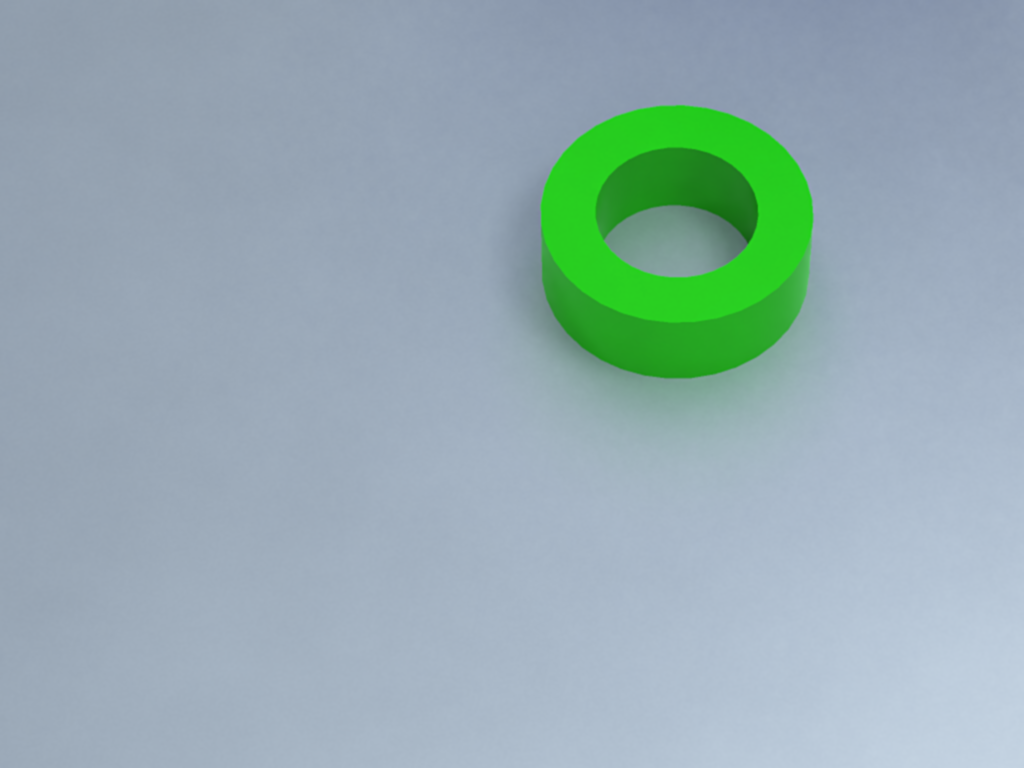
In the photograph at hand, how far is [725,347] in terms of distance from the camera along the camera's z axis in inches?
28.81

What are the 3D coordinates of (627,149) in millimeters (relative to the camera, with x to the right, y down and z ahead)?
(23, -47, 746)

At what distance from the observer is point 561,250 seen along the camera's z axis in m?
0.732

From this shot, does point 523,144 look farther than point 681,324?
Yes

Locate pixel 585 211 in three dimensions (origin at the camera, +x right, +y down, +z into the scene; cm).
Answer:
(1.4, -3.4, 73.8)

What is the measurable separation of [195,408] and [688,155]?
0.110 meters

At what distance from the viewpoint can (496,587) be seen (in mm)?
711

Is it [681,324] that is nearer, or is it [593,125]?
[681,324]

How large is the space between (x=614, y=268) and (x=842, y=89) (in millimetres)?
79

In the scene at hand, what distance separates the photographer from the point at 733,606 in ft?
2.322

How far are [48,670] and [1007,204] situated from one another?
21.5 cm

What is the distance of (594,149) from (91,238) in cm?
10.4

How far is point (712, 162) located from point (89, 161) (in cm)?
12.9

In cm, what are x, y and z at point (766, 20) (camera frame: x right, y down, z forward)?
(5.3, -7.6, 78.9)

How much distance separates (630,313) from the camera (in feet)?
2.373

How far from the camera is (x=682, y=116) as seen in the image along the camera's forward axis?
0.751 m

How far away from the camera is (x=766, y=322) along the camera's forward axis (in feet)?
2.404

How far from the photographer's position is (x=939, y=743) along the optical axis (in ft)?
2.265

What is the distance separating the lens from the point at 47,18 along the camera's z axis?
79.3 centimetres

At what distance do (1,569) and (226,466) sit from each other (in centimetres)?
4.8
